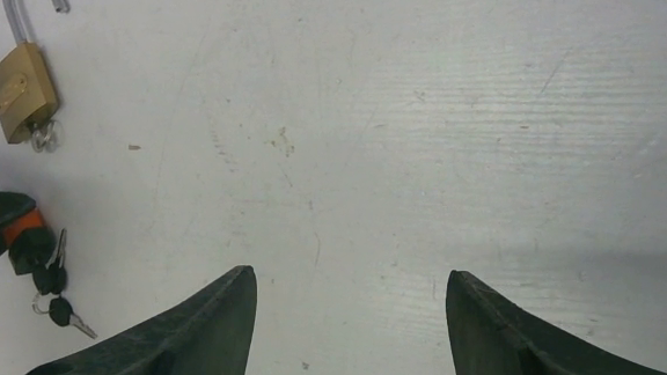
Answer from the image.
Laterally, the small brass padlock at (21,85) lies away from the gripper tips by 24cm to the left.
Measured sideways from the fingers, the position of the key at (65,318) is 23cm to the left.
